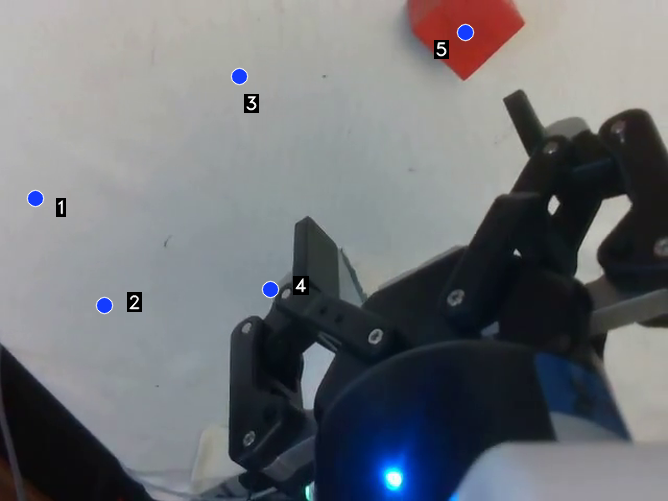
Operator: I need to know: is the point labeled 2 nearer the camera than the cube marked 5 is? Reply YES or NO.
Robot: NO.
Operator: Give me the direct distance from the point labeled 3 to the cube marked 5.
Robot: 16.6 centimeters.
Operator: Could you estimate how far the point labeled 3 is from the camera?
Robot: 46.2 centimeters.
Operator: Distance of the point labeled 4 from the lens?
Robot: 60.5 centimeters.
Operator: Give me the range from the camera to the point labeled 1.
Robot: 54.0 centimeters.
